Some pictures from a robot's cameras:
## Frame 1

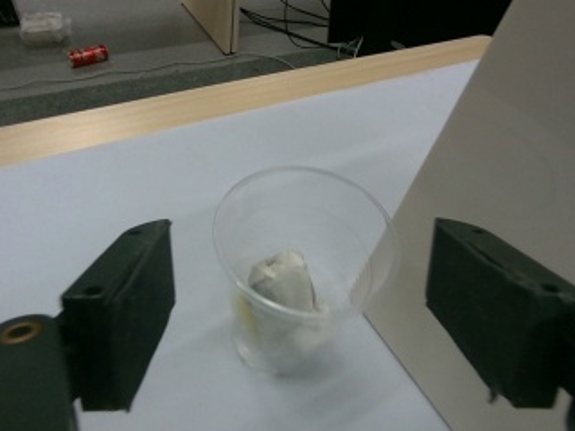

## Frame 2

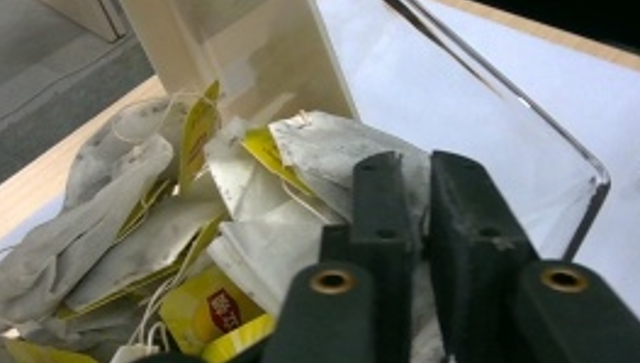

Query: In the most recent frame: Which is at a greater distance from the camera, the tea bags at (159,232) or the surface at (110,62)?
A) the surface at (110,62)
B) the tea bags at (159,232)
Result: A)
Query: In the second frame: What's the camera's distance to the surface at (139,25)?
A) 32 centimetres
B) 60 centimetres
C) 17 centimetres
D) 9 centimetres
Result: C)
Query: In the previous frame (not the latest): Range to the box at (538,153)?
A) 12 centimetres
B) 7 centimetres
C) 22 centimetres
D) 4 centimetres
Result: A)
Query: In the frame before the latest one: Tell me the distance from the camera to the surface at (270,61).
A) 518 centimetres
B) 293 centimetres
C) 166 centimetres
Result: C)
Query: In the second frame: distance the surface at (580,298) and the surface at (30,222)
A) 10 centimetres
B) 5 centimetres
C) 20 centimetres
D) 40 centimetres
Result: D)
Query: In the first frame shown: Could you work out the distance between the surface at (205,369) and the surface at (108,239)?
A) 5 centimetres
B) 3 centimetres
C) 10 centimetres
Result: C)
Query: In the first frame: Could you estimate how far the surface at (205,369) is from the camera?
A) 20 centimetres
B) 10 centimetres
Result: A)
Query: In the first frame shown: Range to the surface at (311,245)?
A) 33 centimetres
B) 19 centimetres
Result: B)
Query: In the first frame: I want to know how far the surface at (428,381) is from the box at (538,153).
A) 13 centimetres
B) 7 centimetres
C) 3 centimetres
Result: A)
